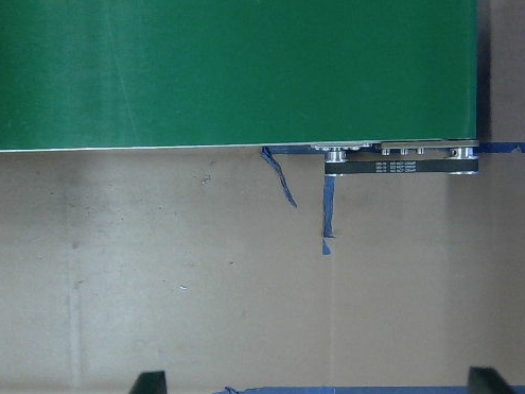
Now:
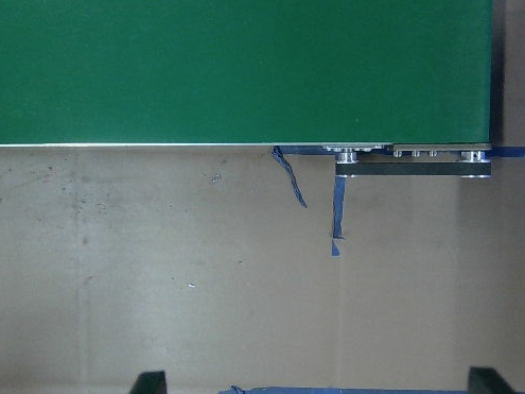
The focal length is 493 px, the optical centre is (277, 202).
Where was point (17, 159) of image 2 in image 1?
[4, 164]
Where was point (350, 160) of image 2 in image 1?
[339, 159]
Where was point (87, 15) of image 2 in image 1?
[71, 18]
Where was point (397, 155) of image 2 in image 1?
[385, 153]
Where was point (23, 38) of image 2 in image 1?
[7, 42]
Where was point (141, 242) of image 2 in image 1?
[131, 245]
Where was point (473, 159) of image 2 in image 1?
[461, 156]
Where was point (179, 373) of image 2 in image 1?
[172, 375]
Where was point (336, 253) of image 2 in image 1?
[327, 252]
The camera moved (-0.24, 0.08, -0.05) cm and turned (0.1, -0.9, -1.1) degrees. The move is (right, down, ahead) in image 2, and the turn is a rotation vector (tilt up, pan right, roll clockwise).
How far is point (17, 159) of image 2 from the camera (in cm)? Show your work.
In image 1: (4, 164)
Lens distortion: small
With the camera's turn undone = (4, 164) rotated by (-0.1, 0.9, 1.1) degrees = (15, 160)
Parallax in x = 15 − 17 = -2 px, too small to triangulate
Estimated depth ≈ 47.4 cm
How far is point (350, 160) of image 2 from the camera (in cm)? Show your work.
In image 1: (339, 159)
Lens distortion: small
With the camera's turn undone = (339, 159) rotated by (-0.1, 0.9, 1.1) degrees = (348, 161)
Parallax in x = 348 − 350 = -2 px, too small to triangulate
Estimated depth ≈ 41.8 cm
